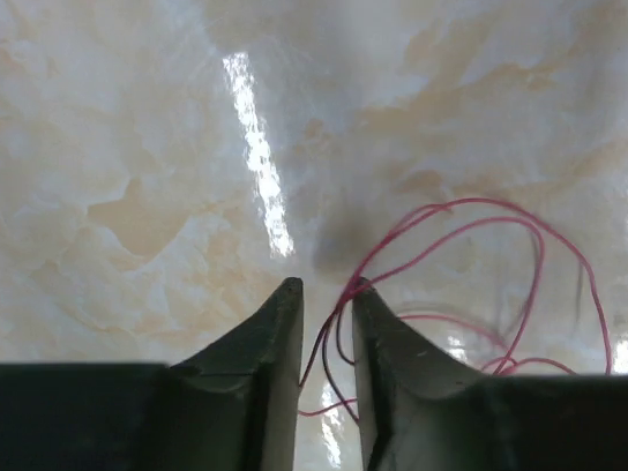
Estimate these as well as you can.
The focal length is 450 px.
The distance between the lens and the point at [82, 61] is 15 cm.
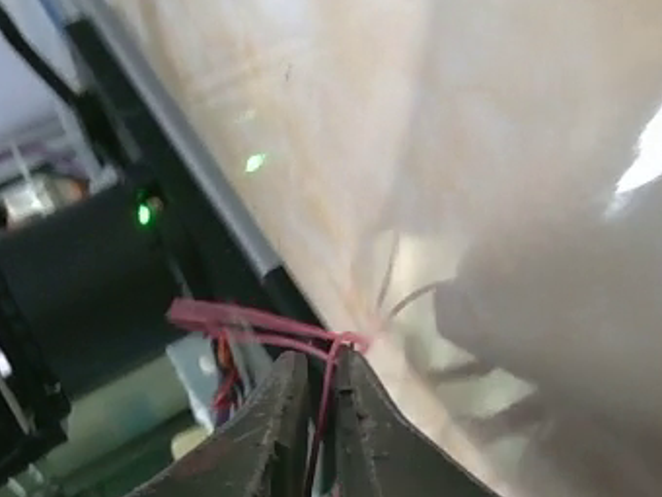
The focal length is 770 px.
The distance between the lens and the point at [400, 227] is 12 cm.
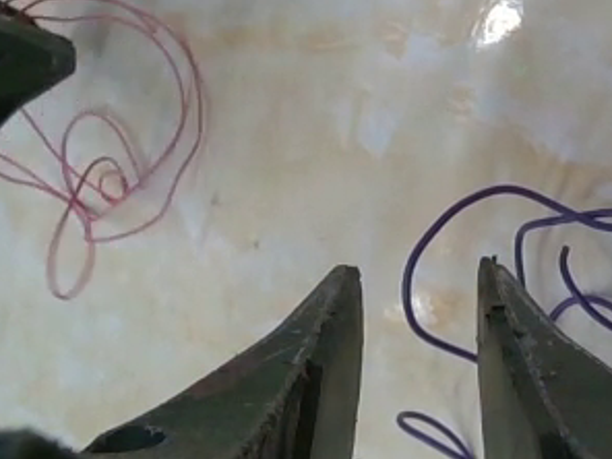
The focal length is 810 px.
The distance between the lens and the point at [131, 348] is 32 cm.
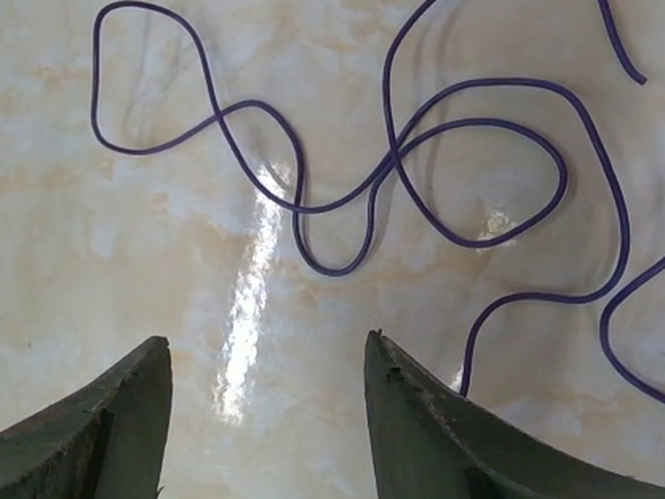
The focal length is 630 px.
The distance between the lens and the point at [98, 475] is 8 cm.
